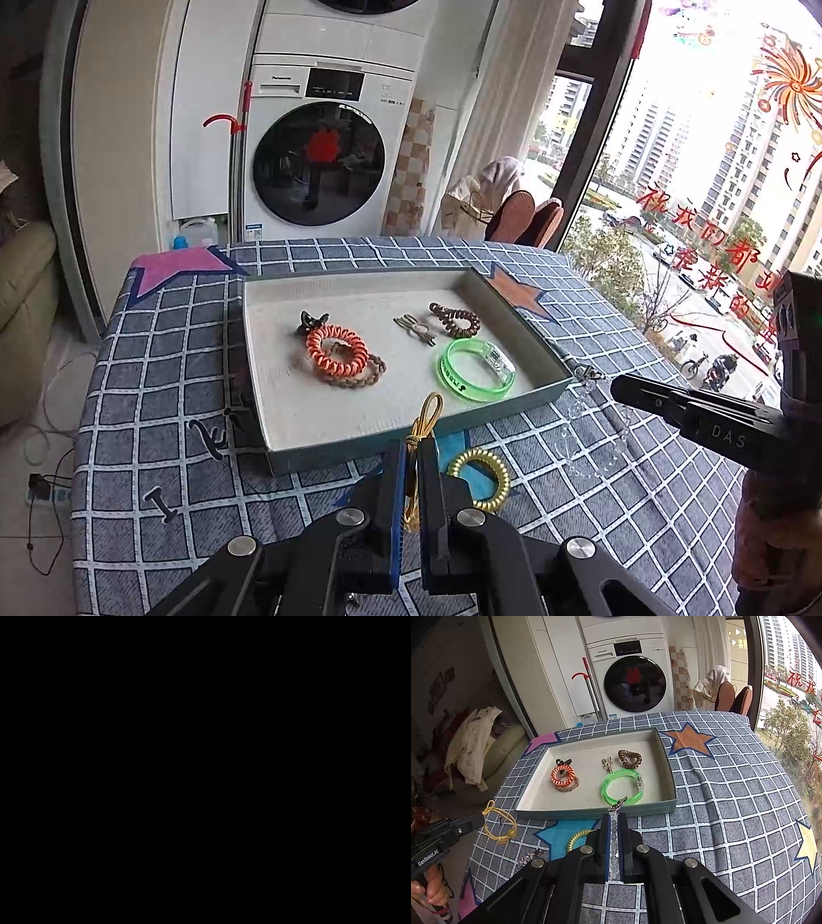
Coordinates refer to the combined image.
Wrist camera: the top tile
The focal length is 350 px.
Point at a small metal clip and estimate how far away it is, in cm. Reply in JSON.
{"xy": [416, 329], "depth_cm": 37.1}
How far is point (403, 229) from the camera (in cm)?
150.3
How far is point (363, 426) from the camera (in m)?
0.273
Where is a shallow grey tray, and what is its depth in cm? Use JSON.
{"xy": [352, 445], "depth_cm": 22.9}
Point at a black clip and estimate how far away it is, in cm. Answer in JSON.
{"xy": [312, 322], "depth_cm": 31.9}
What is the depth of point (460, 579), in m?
0.060
